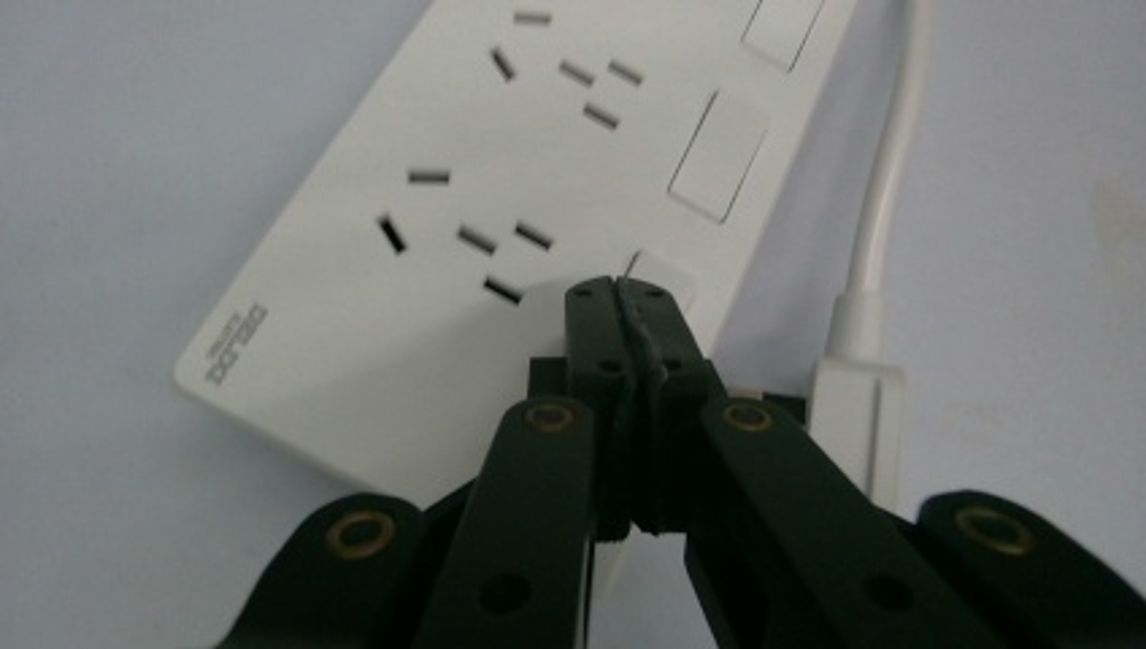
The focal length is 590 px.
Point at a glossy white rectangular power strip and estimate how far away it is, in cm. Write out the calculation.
Position in the image: (563, 150)
Edge pixels: (371, 91), (715, 335)
Size in pixels = √((715 − 371)² + (335 − 91)²) = 422 px
True size ≈ 8.5 cm
Distance = focal length × true size ÷ size in pixels = 590 × 8.5 ÷ 422 = 11.9 cm
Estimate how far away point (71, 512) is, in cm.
11.3
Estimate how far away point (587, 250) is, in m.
0.118
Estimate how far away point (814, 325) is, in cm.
15.2
